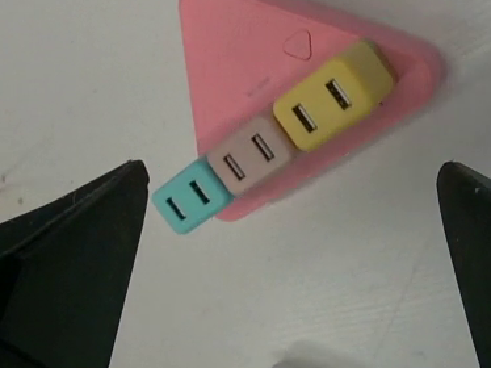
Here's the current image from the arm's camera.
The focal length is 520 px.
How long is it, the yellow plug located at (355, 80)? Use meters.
0.051 m
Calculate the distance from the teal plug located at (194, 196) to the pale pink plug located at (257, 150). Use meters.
0.043 m
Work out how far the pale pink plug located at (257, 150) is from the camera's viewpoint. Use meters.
0.219 m
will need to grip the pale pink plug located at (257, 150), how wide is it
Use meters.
0.024 m
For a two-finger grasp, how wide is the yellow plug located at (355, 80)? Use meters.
0.025 m
